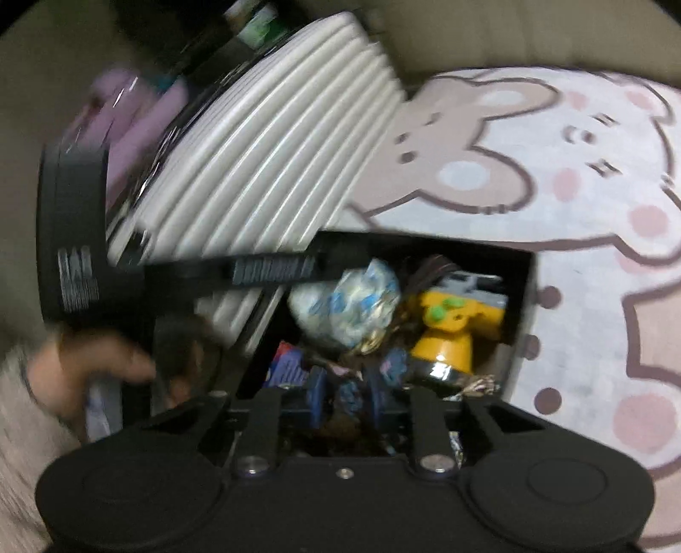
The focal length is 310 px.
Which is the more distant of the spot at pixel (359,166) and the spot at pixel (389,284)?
the spot at pixel (359,166)

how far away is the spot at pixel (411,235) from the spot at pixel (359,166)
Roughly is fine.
~24 cm

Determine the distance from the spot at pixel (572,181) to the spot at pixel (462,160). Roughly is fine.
~13 cm

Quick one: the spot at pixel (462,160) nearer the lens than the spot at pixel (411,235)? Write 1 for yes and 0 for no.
0

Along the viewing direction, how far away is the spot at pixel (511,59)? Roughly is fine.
~37 cm

